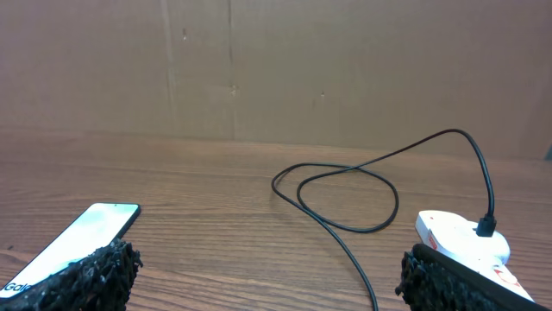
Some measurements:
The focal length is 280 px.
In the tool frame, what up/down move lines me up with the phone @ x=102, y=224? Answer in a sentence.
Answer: For the arm to point straight at the phone @ x=102, y=224, its up/down shift in gripper coordinates is 166 mm down.
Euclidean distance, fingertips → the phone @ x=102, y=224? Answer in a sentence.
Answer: The distance from the fingertips to the phone @ x=102, y=224 is 361 mm.
